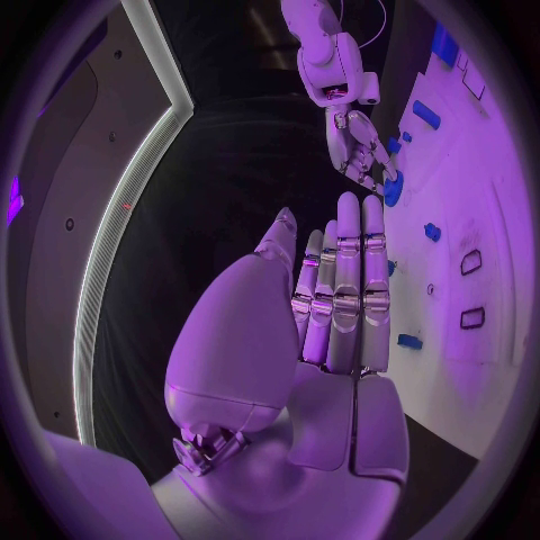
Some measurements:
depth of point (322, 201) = 0.590 meters
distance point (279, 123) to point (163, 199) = 0.863 meters
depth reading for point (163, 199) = 0.834 meters
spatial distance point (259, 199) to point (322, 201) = 0.276 meters
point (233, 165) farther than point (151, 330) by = 0.150 meters
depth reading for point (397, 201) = 0.218 meters
